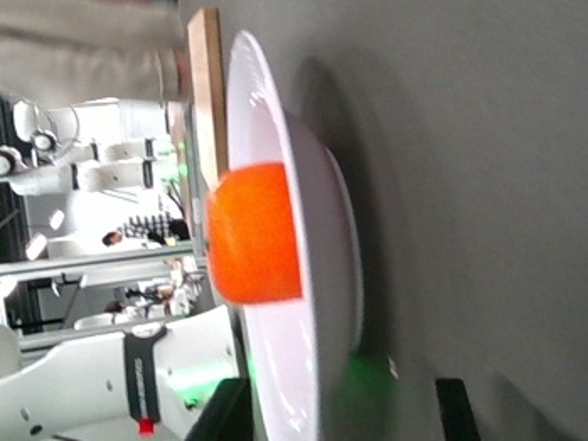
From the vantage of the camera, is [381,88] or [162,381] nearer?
[381,88]

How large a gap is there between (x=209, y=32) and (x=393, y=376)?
574 mm

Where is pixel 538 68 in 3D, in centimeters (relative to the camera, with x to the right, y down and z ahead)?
(5.2, -3.2, 13.2)

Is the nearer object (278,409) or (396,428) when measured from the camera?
(396,428)

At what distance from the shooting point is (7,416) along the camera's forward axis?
0.764m

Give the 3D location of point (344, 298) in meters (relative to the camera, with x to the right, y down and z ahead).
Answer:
(0.020, 0.030, 0.249)

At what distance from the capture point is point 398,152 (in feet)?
0.713

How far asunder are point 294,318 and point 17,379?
1.815 ft

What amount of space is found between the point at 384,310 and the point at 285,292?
0.176 feet

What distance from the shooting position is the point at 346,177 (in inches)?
11.14

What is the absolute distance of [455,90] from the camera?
6.72 inches

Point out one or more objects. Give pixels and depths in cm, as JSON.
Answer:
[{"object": "orange", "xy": [255, 234], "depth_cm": 27.2}]

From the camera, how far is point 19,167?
268.2 cm

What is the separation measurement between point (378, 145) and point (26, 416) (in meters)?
0.680

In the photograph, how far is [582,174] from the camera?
0.397ft

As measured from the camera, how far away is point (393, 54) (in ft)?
0.699

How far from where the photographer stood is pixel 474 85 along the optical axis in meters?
0.161

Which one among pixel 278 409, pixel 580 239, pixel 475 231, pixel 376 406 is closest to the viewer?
pixel 580 239
